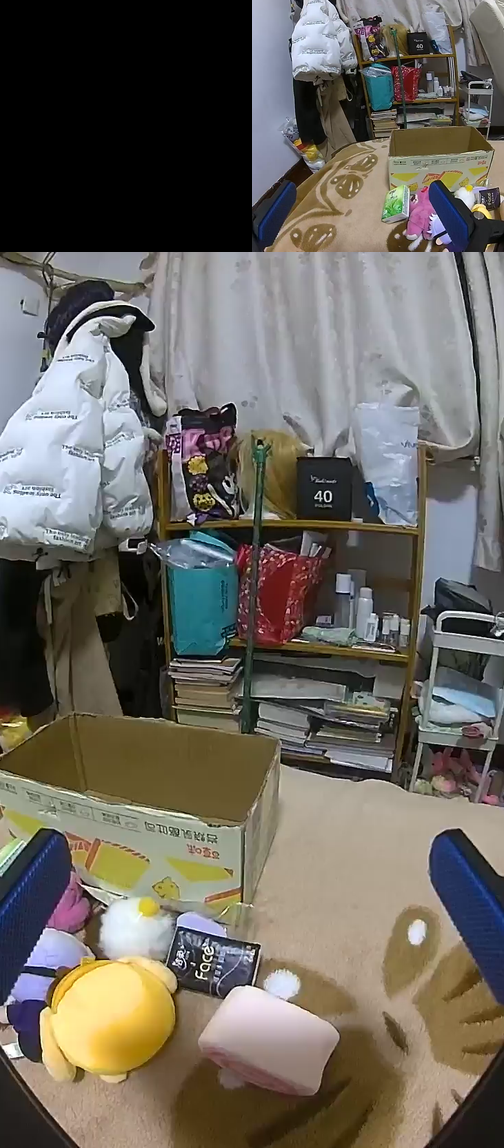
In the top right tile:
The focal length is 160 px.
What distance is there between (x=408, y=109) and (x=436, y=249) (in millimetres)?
1055

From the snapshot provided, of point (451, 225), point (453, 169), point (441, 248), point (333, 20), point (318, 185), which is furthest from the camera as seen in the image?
point (333, 20)

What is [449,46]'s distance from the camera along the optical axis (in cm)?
92.4

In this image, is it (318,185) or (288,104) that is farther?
(288,104)

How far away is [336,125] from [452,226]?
1.142 meters

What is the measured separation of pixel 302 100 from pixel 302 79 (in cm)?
23.4

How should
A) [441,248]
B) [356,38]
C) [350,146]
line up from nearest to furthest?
[441,248]
[350,146]
[356,38]

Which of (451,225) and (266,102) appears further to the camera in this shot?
(266,102)

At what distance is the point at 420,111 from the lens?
1.198 meters

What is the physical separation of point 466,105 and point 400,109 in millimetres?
499

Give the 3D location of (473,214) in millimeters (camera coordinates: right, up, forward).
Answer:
(52, -45, 63)

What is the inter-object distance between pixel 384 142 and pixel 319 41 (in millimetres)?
638

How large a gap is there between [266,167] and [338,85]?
810 millimetres

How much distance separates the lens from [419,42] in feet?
3.142

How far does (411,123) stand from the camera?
1198mm

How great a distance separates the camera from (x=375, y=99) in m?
1.109

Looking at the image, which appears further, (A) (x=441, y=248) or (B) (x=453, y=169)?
(B) (x=453, y=169)

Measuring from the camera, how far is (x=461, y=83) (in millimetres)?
958

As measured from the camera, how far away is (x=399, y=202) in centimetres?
28.2

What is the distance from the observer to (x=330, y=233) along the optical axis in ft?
0.899

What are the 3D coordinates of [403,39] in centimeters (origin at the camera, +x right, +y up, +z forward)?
(19.4, 61.0, 99.7)

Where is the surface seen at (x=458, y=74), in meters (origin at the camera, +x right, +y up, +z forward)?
(0.696, 0.439, 1.177)

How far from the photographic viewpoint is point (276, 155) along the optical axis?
98.4 centimetres
